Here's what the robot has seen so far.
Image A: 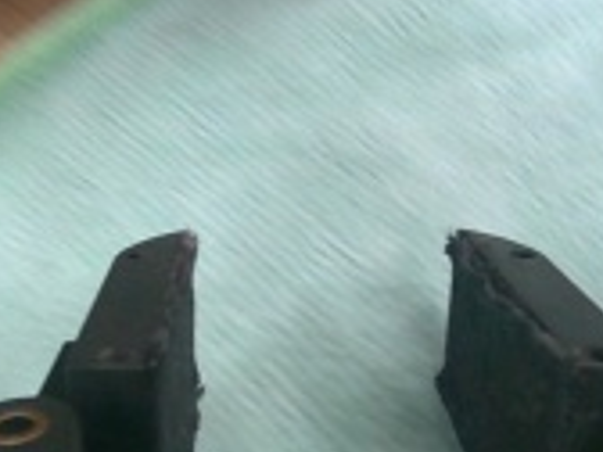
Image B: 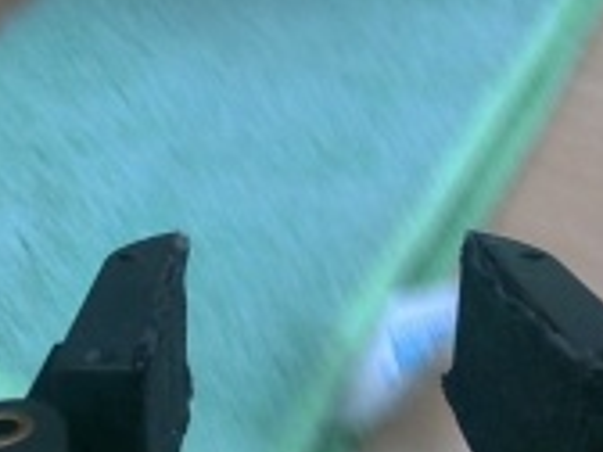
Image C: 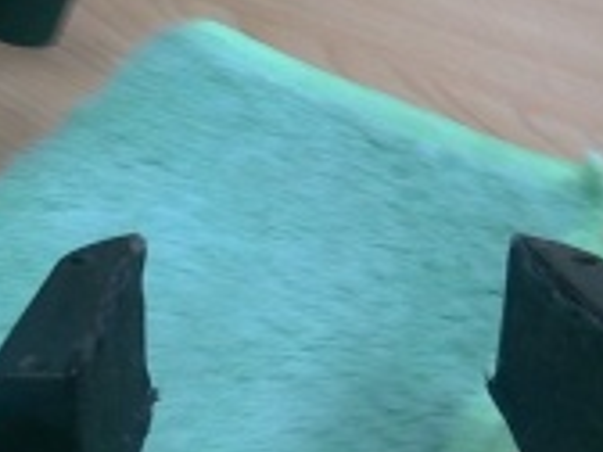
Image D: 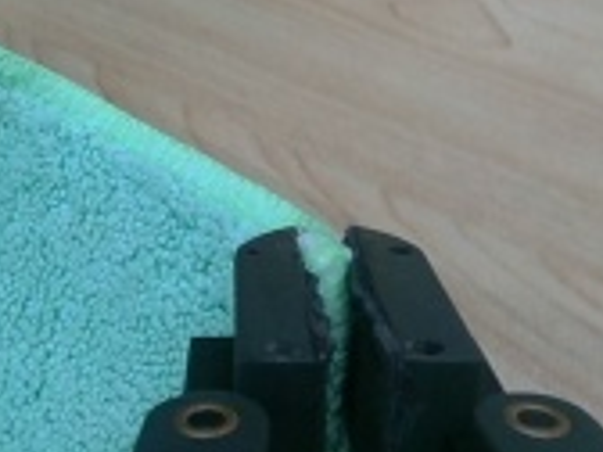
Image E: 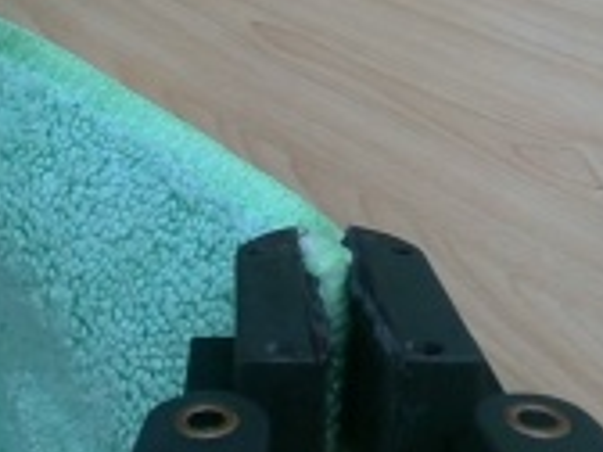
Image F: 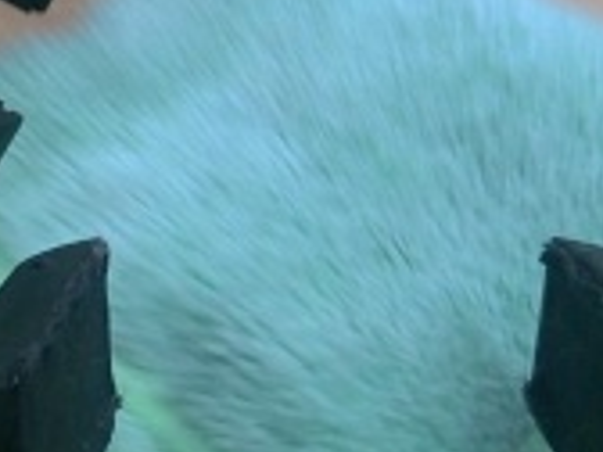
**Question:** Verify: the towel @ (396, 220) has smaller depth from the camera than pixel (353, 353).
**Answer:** No.

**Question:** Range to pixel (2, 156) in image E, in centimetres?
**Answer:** 12.7

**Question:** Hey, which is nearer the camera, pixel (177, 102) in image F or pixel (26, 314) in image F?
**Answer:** pixel (26, 314) in image F

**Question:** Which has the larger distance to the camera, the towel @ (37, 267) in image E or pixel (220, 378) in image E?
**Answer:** towel @ (37, 267) in image E

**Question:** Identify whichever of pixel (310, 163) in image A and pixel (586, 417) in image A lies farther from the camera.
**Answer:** pixel (310, 163) in image A

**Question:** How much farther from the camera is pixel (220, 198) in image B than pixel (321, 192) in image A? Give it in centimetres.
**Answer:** 3.2

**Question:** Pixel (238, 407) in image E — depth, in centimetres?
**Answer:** 7.0

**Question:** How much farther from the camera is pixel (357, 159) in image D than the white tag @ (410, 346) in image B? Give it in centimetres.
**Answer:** 2.6

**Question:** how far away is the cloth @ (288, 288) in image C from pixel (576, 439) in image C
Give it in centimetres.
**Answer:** 8.4

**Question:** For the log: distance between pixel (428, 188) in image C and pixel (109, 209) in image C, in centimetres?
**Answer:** 7.2

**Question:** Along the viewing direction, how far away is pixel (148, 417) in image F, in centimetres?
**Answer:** 11.0

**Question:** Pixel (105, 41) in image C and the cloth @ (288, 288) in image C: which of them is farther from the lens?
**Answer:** pixel (105, 41) in image C

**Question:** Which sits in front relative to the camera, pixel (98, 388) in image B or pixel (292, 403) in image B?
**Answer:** pixel (98, 388) in image B

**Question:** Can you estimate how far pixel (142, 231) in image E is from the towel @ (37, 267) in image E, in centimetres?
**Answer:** 1.9

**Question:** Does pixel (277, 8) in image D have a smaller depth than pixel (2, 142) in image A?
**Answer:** No.

